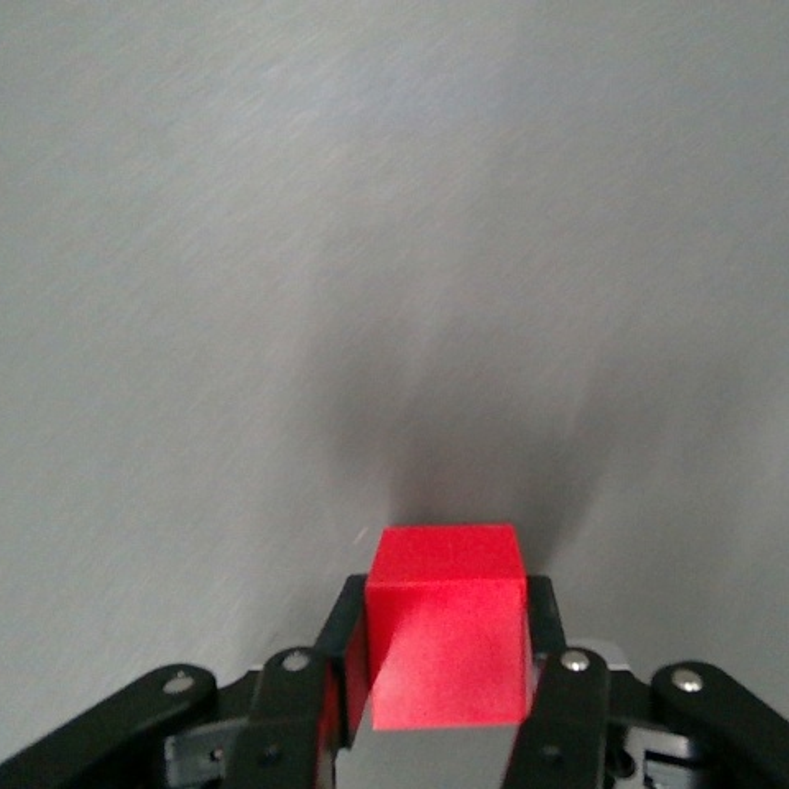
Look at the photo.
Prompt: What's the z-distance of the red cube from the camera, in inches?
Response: Close to 5.2 inches.

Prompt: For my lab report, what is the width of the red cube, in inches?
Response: It measures about 1.3 inches.

